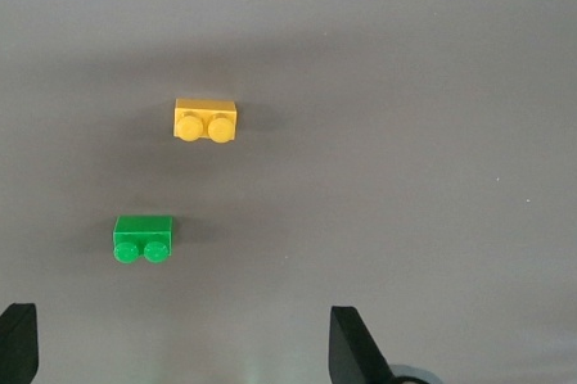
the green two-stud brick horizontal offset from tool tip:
Left: 0.07 metres.
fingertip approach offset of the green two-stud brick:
0.37 metres.
